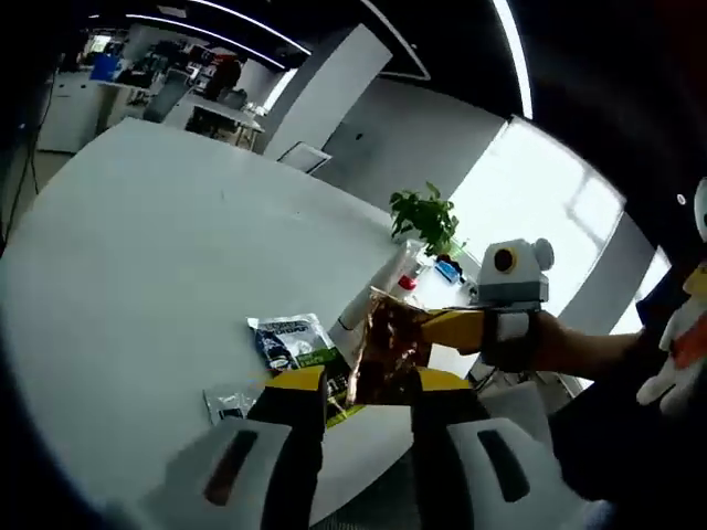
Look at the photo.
I wonder if the potted plant near (423, 215) is further away from the camera than the spot at (466, 203).
no

Estimate the camera's range to the shiny brown sachet near (389, 345).
0.14 metres

Check which of the spot at (219, 282) and the spot at (246, 134) is farther from the camera.
the spot at (246, 134)

Which is more close to camera, the spot at (445, 145) or the spot at (377, 260)?
the spot at (377, 260)

